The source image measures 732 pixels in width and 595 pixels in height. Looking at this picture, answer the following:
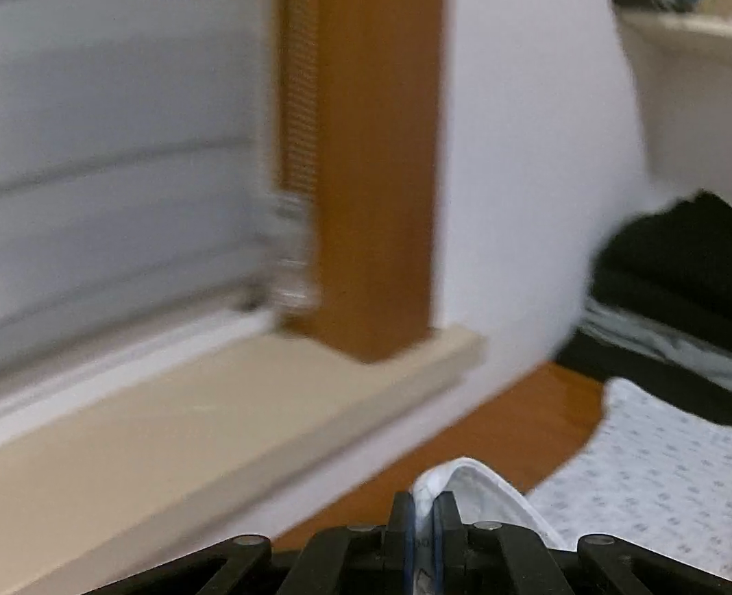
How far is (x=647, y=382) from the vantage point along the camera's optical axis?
0.525 m

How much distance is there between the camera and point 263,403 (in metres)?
0.295

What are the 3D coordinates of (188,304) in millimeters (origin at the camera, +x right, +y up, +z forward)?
(-122, -2, 342)

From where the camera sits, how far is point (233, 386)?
0.311 meters

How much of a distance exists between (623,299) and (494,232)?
0.295 m

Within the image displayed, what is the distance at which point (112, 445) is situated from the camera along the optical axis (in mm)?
251

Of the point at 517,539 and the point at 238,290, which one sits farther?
the point at 238,290

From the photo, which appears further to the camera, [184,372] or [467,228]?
[467,228]

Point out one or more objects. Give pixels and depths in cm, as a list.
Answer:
- beige sill (173,431): 26.6 cm

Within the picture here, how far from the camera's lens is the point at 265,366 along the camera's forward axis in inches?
13.24

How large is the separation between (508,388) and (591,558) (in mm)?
457

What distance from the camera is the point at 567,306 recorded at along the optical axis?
0.568 metres

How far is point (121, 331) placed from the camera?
1.034ft

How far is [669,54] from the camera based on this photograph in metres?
0.618

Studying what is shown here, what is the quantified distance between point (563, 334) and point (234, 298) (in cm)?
39.7

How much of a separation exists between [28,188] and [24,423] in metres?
0.140

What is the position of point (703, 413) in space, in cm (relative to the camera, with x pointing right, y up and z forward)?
(37.1, -11.7, 47.0)

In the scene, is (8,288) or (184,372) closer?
(8,288)
